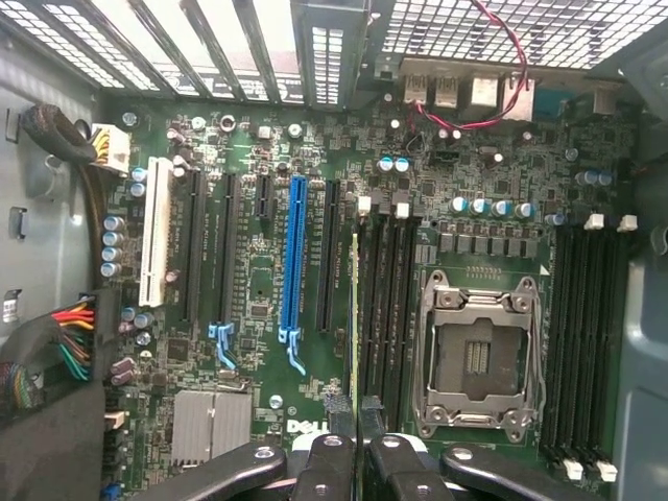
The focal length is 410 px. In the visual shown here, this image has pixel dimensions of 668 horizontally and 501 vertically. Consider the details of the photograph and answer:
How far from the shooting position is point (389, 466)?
0.083 meters

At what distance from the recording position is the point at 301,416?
0.817 feet

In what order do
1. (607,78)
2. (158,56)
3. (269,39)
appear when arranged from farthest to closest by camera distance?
(607,78) > (158,56) > (269,39)

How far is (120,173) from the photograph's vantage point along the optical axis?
241 millimetres

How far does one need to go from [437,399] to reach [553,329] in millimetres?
82

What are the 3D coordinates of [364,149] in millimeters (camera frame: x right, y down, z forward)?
(19, -63, 248)

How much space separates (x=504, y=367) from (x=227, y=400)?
0.552 feet

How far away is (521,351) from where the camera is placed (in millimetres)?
249

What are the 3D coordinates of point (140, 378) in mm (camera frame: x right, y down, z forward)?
(-116, 75, 247)

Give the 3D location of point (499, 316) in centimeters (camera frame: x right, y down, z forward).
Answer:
(9.9, 3.7, 24.3)

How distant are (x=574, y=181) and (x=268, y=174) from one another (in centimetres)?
18.7

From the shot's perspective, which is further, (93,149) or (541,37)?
(93,149)

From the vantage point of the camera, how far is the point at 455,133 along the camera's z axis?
23.8cm

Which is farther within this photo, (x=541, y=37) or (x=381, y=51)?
(x=381, y=51)

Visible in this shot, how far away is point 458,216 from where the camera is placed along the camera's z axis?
0.249 metres

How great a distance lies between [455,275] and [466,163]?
6.8 centimetres

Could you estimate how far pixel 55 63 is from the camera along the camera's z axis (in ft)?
0.659

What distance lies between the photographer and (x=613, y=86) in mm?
223

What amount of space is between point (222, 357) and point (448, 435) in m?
0.144

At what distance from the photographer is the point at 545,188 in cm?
25.0

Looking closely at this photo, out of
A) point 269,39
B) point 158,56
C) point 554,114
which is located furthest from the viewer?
point 554,114

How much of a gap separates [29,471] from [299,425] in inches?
5.23

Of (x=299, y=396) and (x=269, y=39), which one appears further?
(x=299, y=396)
